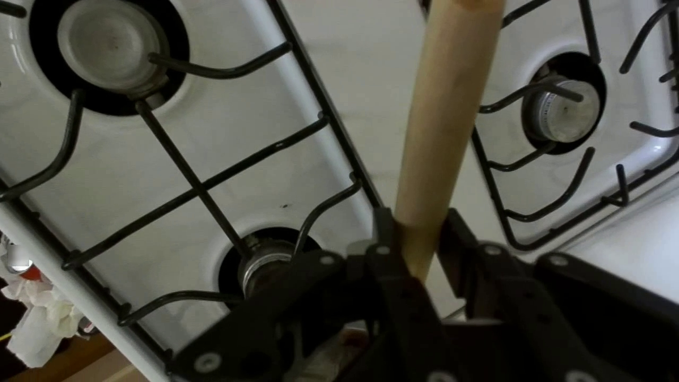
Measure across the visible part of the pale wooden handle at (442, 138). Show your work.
Real span ~ 2.0 cm
Endpoints: (406, 131), (467, 143)
Span in pixels = sqrt((467 - 406)**2 + (143 - 131)**2) = 62 px
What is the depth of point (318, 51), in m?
0.293
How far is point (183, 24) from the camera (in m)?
0.282
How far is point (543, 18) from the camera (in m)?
0.353
